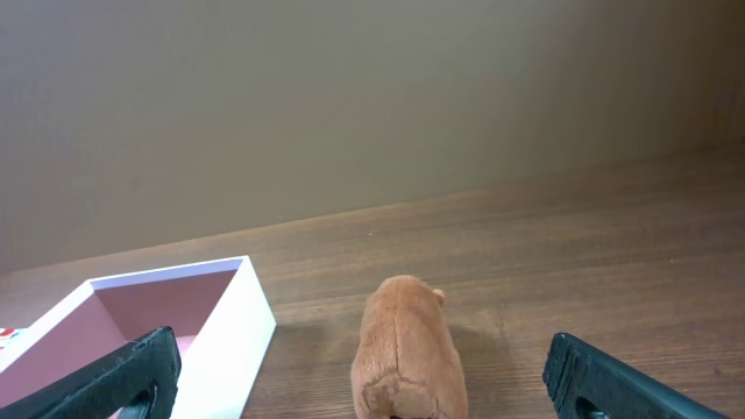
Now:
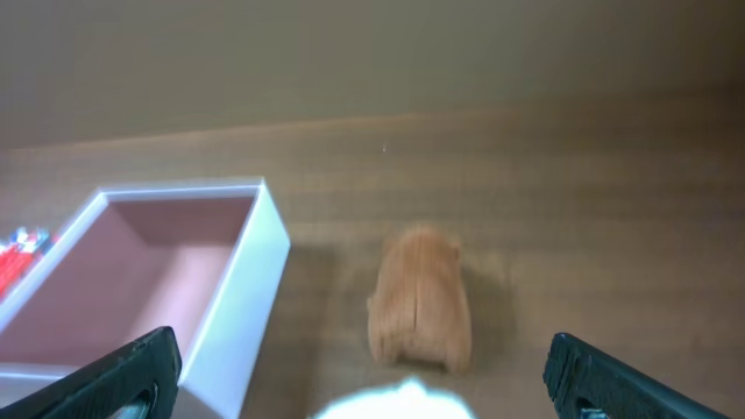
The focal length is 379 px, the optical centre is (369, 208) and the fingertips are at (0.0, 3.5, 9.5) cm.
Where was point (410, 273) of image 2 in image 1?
[388, 311]
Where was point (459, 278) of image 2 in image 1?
[444, 324]
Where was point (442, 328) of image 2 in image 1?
[428, 367]
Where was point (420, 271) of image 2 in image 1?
[399, 308]
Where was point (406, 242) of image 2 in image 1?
[385, 285]
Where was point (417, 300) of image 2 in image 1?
[397, 337]
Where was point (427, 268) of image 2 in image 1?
[406, 305]
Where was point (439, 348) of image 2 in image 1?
[428, 393]
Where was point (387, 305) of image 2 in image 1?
[367, 348]
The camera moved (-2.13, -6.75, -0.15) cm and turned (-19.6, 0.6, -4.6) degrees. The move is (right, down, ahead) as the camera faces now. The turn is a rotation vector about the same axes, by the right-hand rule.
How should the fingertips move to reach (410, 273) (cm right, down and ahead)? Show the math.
Same point in image 1: (388, 311)
Lens distortion: small
Without the rotation = (388, 311) rotated by (19.6, -0.6, 4.6) degrees = (381, 180)
Disparity in y = 180 - 273 = -93 px
Pixels from centre = 180 - 208 = -28 px
Depth = (focal length * move down - pixels from centre * move ahead) / disparity = (379 * (-6.75) - (-28) * (-0.15)) / (-93) = (-2558.25 - 4.2) / (-93) = -2562.45 / (-93) = 27.6 cm
Right of the camera = (x - centre x) * depth / focal length = (410 - 369) * 27.6 / 379 = 3.0 cm
Down from the camera = (y - centre y) * depth / focal length = (273 - 208) * 27.6 / 379 = 4.7 cm
From the fingertips = (right, down, depth) - fingertips = (3.0, 4.7, 27.6) - (0.0, 3.5, 9.5) = (3.0, 1.2, 18.1) cm
Would closing now pinch that exact spot? no
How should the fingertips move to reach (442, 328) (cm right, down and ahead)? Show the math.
Same point in image 1: (428, 367)
Lens distortion: small
Without the rotation = (428, 367) rotated by (19.6, -0.6, 4.6) degrees = (413, 233)
Disparity in y = 233 - 328 = -95 px
Pixels from centre = 233 - 208 = 25 px
Depth = (focal length * move down - pixels from centre * move ahead) / disparity = (379 * (-6.75) - 25 * (-0.15)) / (-95) = (-2558.25 - (-3.75)) / (-95) = -2554.5 / (-95) = 26.9 cm
Right of the camera = (x - centre x) * depth / focal length = (442 - 369) * 26.9 / 379 = 5.2 cm
Down from the camera = (y - centre y) * depth / focal length = (328 - 208) * 26.9 / 379 = 8.5 cm
From the fingertips = (right, down, depth) - fingertips = (5.2, 8.5, 26.9) - (0.0, 3.5, 9.5) = (5.2, 5.0, 17.4) cm
Would closing now pinch that exact spot? no
